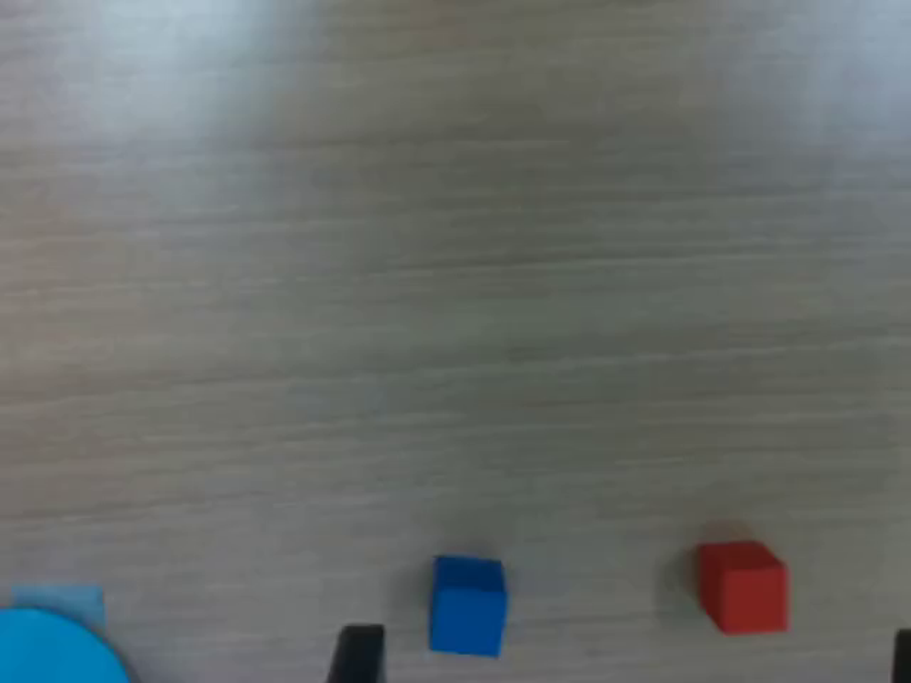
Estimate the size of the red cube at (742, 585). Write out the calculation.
Actual size ≈ 3.3 cm
Opposite edges: (740, 543), (746, 634)
Apparent size = √((746 - 740)² + (634 - 543)²) = 91 px
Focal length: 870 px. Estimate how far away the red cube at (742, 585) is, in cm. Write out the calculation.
Distance = focal length × actual size / apparent size = 870 × 3.3 / 91 = 31.5 cm
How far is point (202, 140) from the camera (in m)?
0.298
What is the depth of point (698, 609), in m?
0.348
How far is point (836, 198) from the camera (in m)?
0.318
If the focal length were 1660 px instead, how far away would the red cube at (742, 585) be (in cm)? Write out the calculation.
Distance = focal length × actual size / apparent size = 1660 × 3.3 / 91 = 60.2 cm
